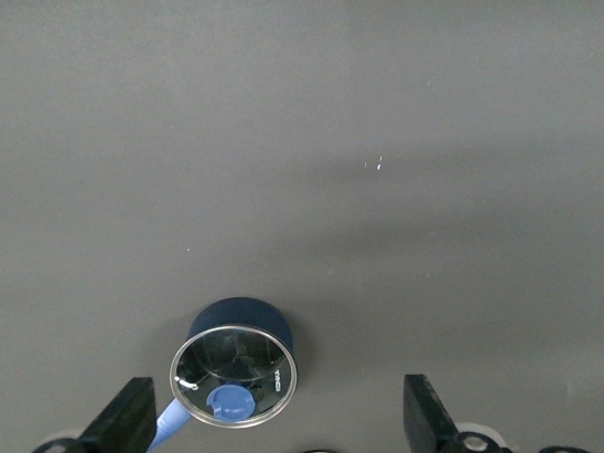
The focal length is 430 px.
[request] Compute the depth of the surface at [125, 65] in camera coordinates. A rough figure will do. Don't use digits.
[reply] five hundred seventeen millimetres
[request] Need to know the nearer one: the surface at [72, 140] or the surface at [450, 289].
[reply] the surface at [72, 140]
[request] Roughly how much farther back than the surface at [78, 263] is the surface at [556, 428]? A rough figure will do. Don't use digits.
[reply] one hundred forty-four millimetres
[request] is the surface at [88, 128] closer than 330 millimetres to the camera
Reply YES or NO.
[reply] NO
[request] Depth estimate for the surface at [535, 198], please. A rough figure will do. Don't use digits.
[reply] five hundred ninety-five millimetres
